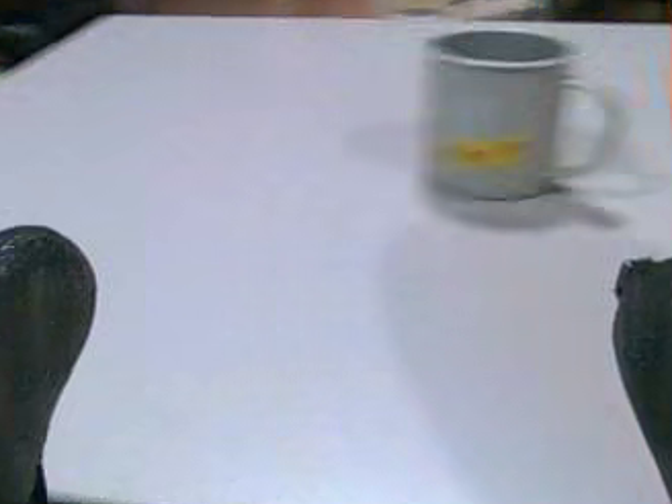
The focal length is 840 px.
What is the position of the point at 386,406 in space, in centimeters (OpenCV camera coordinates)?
(1.9, 6.0, 32.8)

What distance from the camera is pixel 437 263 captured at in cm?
41.8

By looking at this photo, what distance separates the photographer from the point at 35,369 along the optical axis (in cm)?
8.5

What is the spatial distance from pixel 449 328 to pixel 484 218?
10.2 cm

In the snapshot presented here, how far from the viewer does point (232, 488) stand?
0.964 ft

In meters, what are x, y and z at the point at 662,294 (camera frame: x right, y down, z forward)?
(0.034, 0.004, 0.091)

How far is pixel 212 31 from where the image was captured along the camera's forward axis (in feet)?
2.710

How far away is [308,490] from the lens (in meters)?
0.293

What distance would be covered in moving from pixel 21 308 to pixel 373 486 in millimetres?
228

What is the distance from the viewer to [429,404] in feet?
1.079

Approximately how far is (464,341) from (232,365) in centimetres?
9.9

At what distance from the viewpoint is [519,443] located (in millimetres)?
309

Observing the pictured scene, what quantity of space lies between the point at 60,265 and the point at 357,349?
27.0cm

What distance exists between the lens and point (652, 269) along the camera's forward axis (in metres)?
0.096

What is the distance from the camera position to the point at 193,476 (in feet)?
0.979

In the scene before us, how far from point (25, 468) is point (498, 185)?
1.351 ft

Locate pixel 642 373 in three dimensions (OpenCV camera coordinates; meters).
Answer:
(0.034, 0.014, 0.096)
